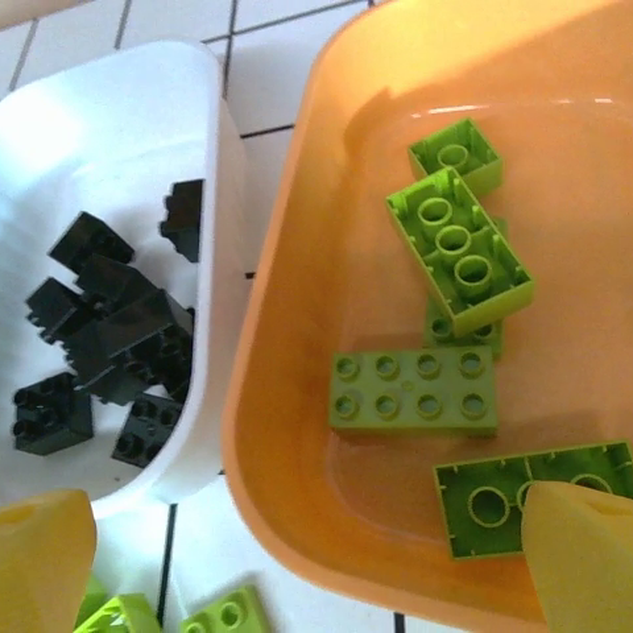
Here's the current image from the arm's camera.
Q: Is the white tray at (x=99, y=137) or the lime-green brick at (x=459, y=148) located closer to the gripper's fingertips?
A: lime-green brick
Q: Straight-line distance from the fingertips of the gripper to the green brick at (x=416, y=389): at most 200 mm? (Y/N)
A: Y.
